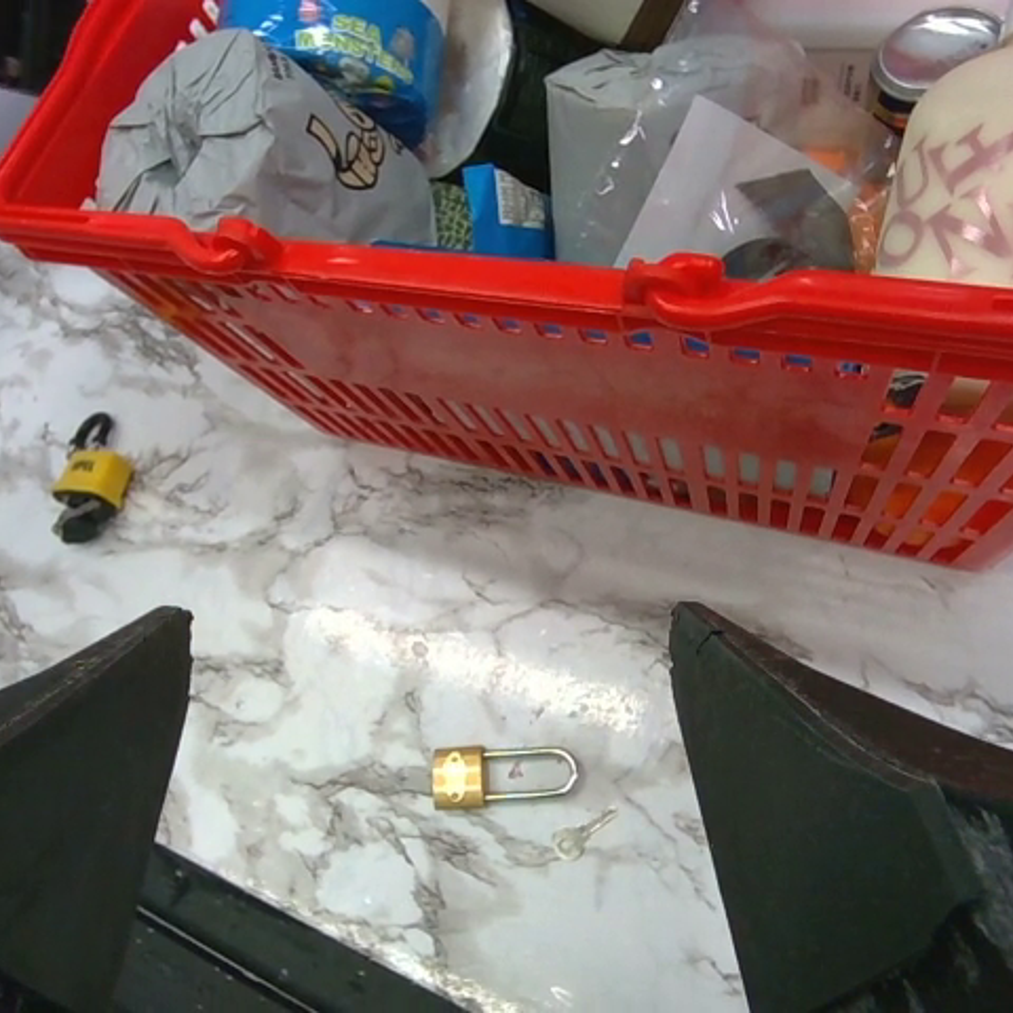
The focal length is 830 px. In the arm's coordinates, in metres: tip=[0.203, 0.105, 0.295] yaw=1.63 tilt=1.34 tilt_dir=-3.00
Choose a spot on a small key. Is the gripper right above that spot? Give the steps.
Small key: at (570, 843)
Where the gripper would land: (643, 800)
Offset right in the image: about -0.036 m
Offset up in the image: about -0.018 m
Image right, in the arm's axes = (cos(yaw), sin(yaw)) = (cos(1.63), sin(1.63)) = (-0.059, 0.998)
Image up, in the arm's axes = (-sin(yaw), cos(yaw)) = (-0.998, -0.059)
Move = offset right * image right + offset up * image up = -0.036 * (-0.059, 0.998) + (-0.018) * (-0.998, -0.059) = (0.020, -0.035) m
Goal = tip + move = (0.203, 0.105) + (0.020, -0.035) = (0.223, 0.070) m
Distance to move = sqrt(0.020^2 + (-0.035)^2) = 0.040 m
Lined up (within 0.02 m)? 0.040 >= 0.02, so no
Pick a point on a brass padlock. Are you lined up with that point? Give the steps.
Brass padlock: at (463, 765)
Where the gripper would land: (643, 800)
Offset right in the image: about -0.086 m
Offset up in the image: about 0.020 m
Image right, in the arm's axes = (cos(yaw), sin(yaw)) = (cos(1.63), sin(1.63)) = (-0.059, 0.998)
Image up, in the arm's axes = (-sin(yaw), cos(yaw)) = (-0.998, -0.059)
Move = offset right * image right + offset up * image up = -0.086 * (-0.059, 0.998) + 0.020 * (-0.998, -0.059) = (-0.015, -0.087) m
Goal = tip + move = (0.203, 0.105) + (-0.015, -0.087) = (0.188, 0.018) m
Distance to move = sqrt((-0.015)^2 + (-0.087)^2) = 0.088 m
Lined up (within 0.02 m)? 0.088 >= 0.02, so no
